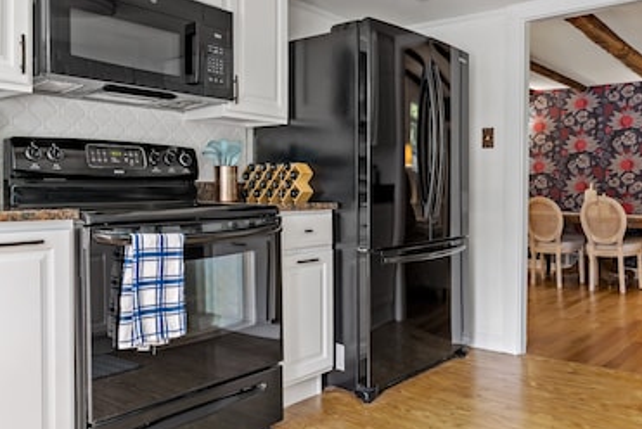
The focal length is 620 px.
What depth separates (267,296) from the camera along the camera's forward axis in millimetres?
2620

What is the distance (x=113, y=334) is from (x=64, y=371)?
0.58 feet

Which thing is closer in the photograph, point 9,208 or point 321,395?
point 9,208

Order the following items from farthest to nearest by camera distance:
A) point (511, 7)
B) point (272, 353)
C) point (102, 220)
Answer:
point (511, 7) > point (272, 353) > point (102, 220)

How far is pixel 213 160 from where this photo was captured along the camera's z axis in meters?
3.24

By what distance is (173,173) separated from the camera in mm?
2959

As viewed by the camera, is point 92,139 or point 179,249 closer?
point 179,249

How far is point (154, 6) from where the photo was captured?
2.56 meters

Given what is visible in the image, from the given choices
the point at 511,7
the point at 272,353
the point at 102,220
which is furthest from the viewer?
the point at 511,7

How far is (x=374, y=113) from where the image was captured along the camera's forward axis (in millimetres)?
2977

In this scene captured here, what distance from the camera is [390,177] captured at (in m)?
3.07

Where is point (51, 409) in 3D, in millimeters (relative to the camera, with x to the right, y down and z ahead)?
(-830, 602, 2101)

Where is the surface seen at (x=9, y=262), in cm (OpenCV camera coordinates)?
(-91, 14, 199)

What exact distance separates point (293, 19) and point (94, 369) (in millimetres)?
2420

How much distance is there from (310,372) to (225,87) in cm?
138

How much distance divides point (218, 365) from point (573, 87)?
6.52 m

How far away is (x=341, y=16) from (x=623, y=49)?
279 cm

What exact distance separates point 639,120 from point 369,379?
5723 millimetres

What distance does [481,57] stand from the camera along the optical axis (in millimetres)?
3825

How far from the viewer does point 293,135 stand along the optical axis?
3.27m

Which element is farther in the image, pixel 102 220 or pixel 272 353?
pixel 272 353

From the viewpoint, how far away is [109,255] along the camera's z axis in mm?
2111

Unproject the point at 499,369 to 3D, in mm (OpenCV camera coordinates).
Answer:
(1001, 865, 3411)
